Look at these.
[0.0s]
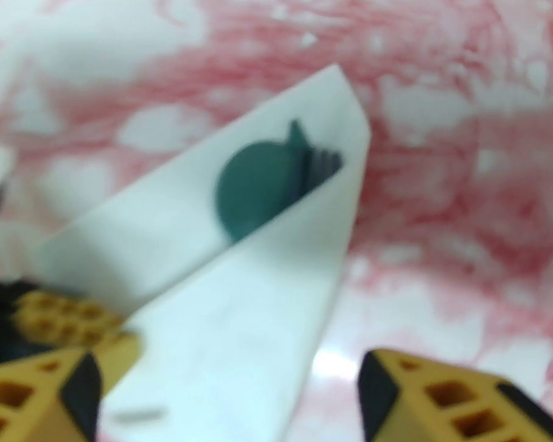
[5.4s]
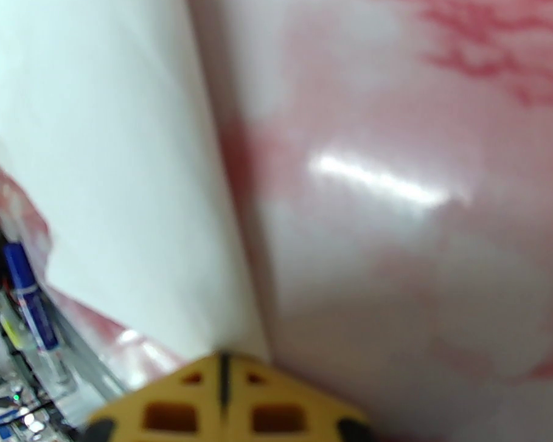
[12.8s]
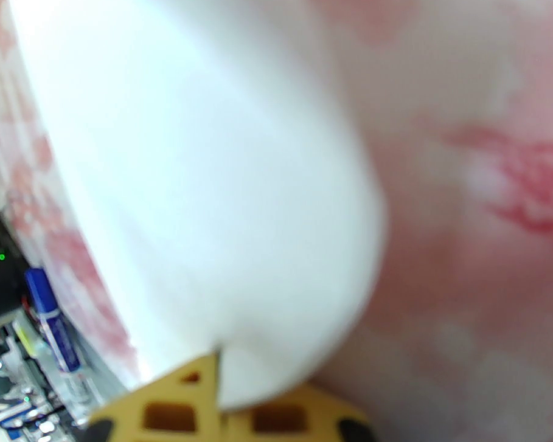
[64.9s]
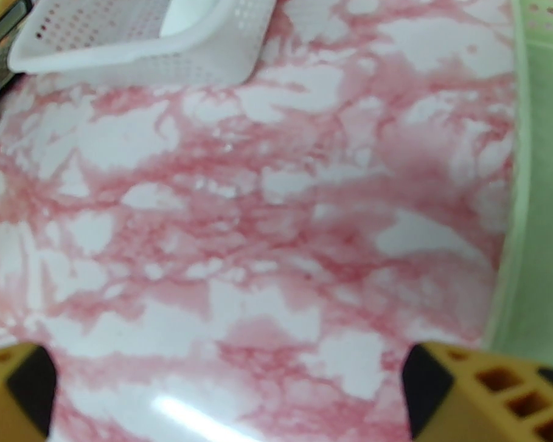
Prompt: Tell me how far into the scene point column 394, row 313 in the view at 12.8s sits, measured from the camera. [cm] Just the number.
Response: 6.3

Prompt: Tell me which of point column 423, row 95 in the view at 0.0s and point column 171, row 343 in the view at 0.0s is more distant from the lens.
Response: point column 171, row 343 in the view at 0.0s

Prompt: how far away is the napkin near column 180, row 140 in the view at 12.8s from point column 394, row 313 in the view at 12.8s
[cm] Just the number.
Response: 4.9

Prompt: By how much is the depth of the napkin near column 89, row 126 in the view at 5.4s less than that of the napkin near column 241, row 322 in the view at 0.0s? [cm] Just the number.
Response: 9.8

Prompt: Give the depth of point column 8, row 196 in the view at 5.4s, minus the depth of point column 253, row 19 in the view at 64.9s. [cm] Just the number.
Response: -5.3

